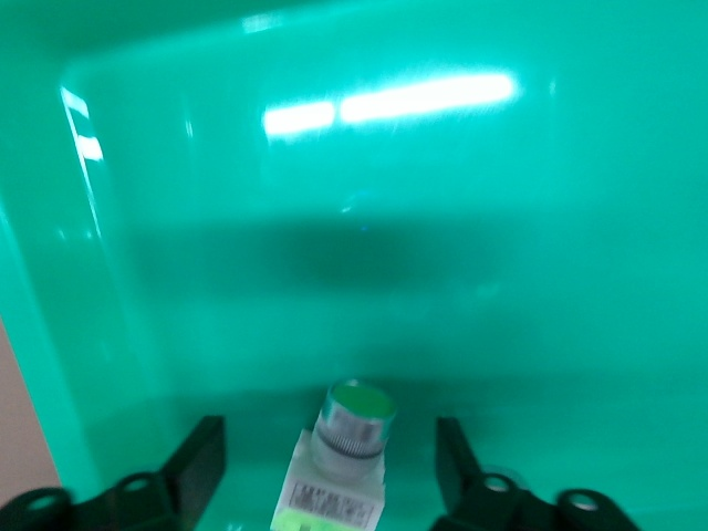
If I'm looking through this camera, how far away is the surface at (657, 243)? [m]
0.158

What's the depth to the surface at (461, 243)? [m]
0.160

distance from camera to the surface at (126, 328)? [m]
0.167

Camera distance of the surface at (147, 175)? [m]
0.158

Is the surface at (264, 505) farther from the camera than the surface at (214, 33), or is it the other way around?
surface at (264, 505)

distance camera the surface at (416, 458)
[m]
0.180

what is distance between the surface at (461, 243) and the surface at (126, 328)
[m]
0.134

